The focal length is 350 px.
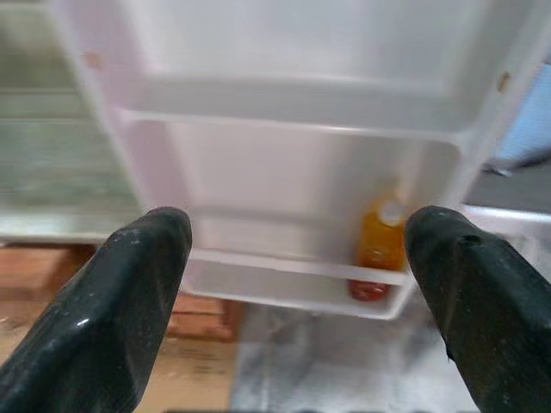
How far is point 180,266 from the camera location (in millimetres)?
96

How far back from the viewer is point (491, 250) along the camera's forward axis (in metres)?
0.07

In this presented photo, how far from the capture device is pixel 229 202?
558mm

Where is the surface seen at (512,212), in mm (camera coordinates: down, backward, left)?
(10, -539, -368)

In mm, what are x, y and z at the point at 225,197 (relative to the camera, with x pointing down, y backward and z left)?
(-13, -551, 78)

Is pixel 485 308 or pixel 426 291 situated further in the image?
pixel 426 291

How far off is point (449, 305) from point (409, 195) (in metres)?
0.43

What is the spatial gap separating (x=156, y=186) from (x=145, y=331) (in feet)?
1.32

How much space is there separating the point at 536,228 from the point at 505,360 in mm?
596

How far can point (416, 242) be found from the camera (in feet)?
0.32

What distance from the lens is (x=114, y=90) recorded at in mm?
342

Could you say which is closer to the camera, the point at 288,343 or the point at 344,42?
the point at 344,42

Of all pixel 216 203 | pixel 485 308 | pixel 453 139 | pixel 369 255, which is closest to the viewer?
pixel 485 308

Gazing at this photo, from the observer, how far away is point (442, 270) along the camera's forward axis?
3.23 inches

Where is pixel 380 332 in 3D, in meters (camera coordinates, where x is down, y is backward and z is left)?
(0.306, -0.844, -0.252)

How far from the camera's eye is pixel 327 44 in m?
0.34

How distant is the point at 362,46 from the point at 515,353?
33.5cm

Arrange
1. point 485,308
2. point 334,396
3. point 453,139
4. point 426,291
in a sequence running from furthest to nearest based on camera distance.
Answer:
point 334,396, point 453,139, point 426,291, point 485,308

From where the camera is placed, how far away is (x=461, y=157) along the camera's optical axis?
1.121ft

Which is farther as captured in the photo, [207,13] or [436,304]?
[207,13]

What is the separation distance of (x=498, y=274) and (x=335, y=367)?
81.8 centimetres

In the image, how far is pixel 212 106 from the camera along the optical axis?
34.2 cm

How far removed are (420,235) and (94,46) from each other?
32.8 cm
